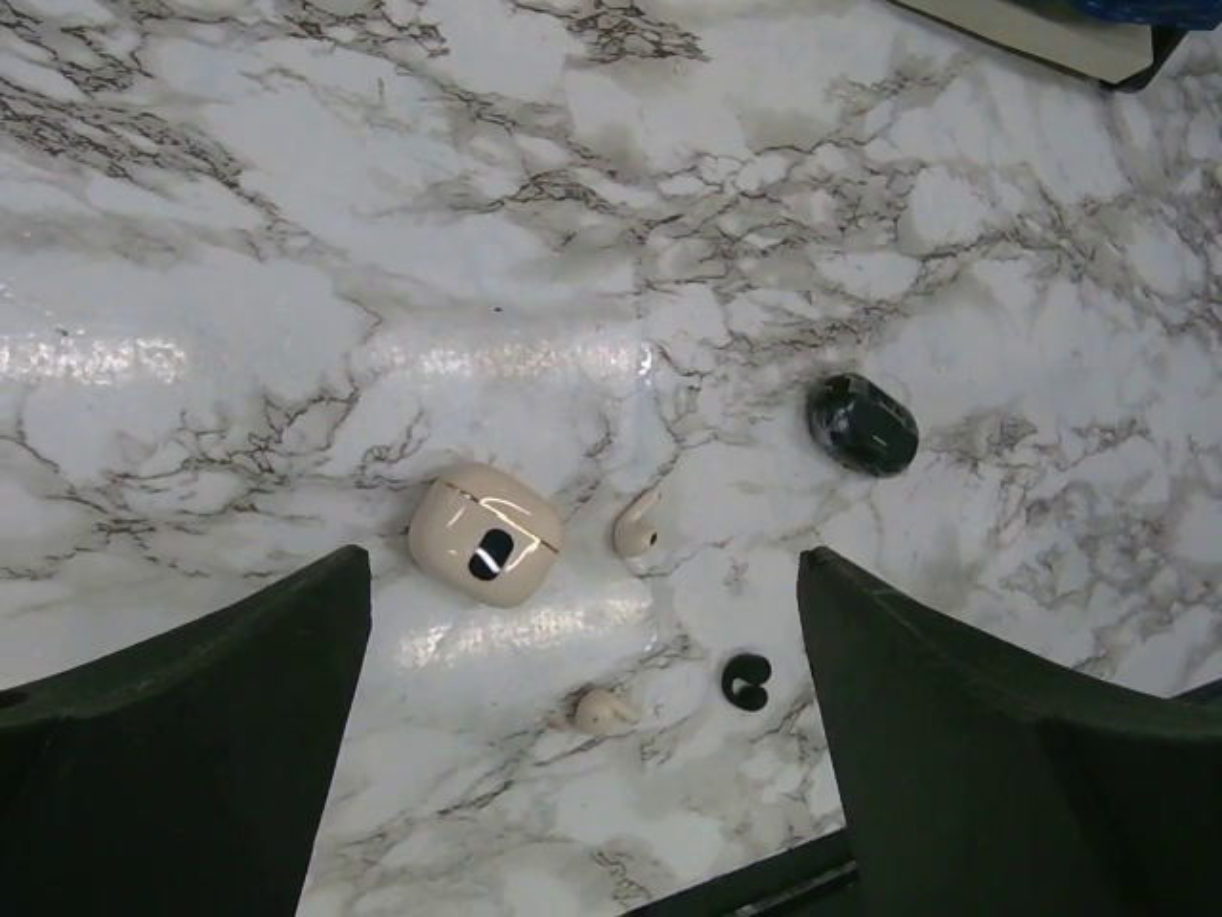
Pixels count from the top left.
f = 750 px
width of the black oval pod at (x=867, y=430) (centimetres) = 3.9
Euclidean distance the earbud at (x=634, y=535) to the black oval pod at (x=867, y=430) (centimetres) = 13.1
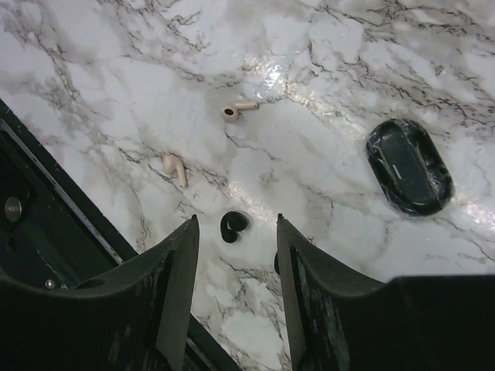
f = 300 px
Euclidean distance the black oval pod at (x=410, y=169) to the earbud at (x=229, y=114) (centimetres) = 14.0
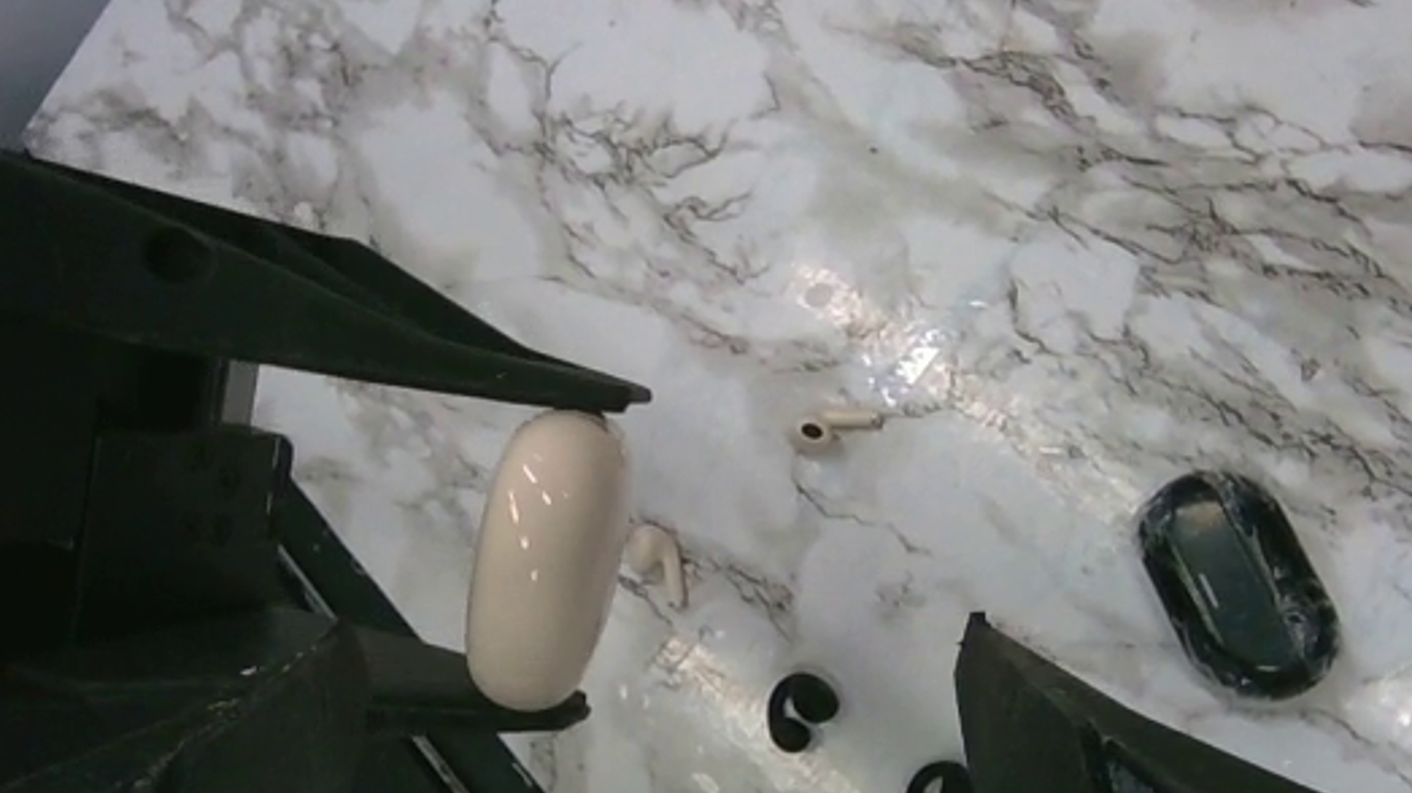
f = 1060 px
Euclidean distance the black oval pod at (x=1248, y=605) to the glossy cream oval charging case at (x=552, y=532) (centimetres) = 20.7
